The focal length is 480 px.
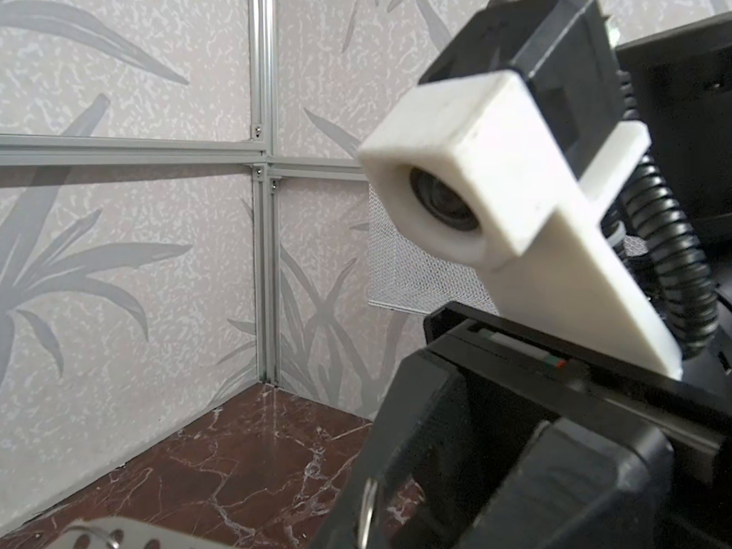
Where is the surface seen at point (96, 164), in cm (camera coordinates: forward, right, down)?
(60.4, -34.0, -12.9)

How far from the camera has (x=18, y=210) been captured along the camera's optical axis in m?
0.531

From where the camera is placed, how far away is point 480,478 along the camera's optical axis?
0.502 ft

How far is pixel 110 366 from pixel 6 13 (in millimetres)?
404

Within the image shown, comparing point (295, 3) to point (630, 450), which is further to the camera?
point (295, 3)

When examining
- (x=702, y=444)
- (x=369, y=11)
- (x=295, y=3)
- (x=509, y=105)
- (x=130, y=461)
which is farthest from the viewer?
(x=295, y=3)

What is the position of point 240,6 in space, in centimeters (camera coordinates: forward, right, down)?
(77.1, -20.1, -40.0)

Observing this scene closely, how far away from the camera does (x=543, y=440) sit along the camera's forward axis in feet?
0.364

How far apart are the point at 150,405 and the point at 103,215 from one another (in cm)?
27.4

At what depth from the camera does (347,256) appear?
824mm

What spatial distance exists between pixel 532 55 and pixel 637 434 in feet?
0.256

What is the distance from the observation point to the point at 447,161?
0.087 metres

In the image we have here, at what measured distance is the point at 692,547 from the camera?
11.3 cm

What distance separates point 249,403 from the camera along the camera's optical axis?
0.797 metres

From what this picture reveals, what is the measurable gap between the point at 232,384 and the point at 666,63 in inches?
32.31

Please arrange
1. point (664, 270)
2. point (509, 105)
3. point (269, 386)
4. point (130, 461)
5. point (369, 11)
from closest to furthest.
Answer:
point (509, 105), point (664, 270), point (130, 461), point (369, 11), point (269, 386)

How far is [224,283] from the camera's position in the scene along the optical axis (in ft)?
2.699

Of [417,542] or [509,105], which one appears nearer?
[509,105]

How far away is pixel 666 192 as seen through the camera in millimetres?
126

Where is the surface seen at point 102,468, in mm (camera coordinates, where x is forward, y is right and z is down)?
(627, -348, 240)

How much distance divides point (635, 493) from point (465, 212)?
64 mm

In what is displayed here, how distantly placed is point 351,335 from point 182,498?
36.8 centimetres
